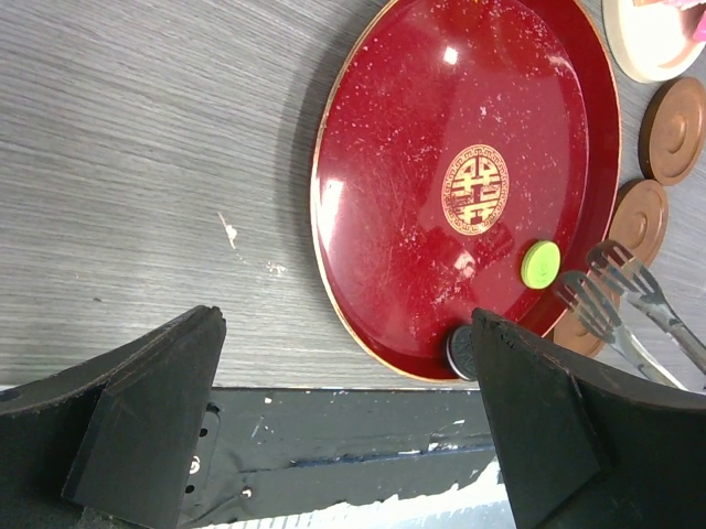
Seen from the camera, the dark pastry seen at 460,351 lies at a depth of 342 millimeters.
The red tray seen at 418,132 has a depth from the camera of 298 millimeters.
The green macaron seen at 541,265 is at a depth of 386 millimeters.
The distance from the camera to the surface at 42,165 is 205 millimeters.
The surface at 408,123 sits 293 millimeters from the camera.
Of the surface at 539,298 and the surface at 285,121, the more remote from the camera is the surface at 539,298.
